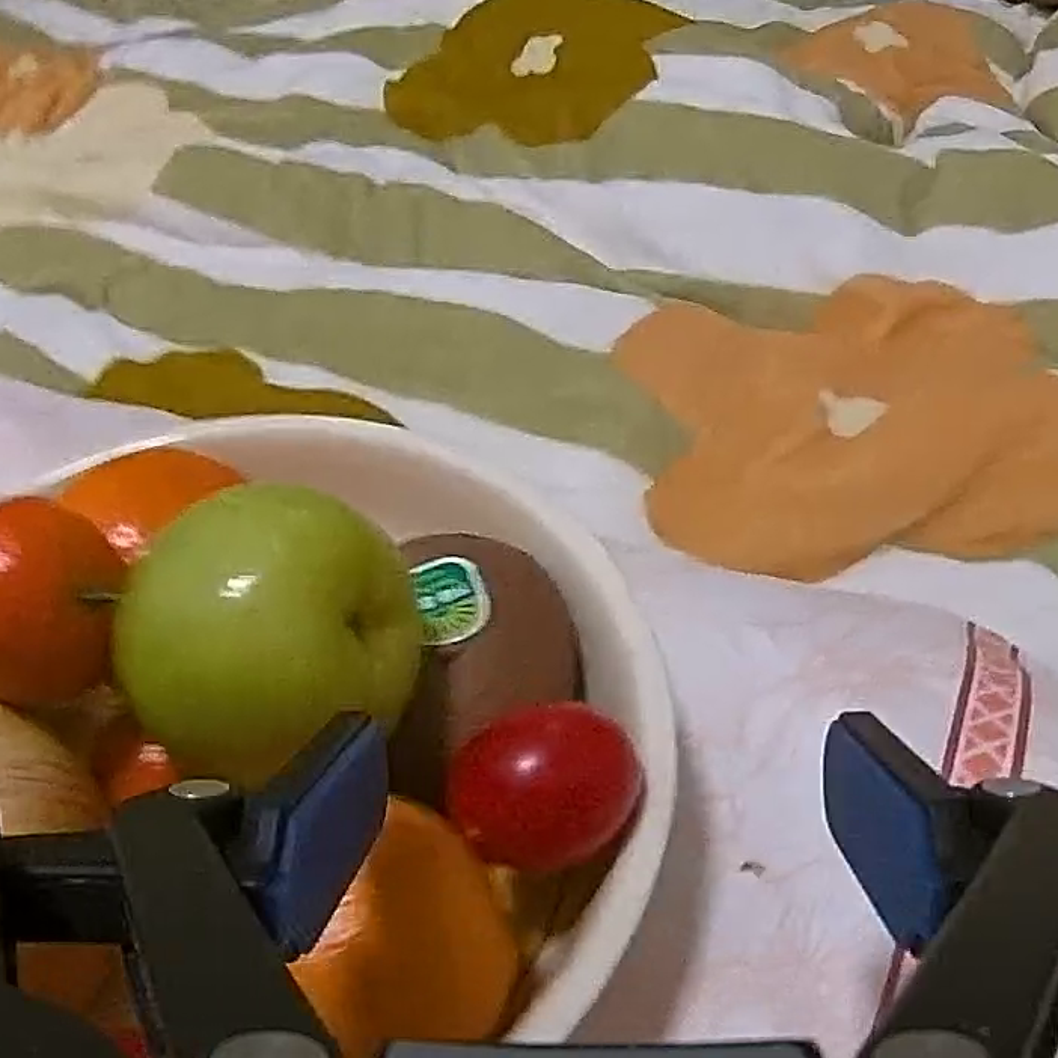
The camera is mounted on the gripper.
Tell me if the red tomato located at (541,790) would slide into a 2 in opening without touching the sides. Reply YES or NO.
YES.
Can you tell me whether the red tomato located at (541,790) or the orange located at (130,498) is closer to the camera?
The red tomato.
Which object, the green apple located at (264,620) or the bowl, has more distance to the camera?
The bowl.
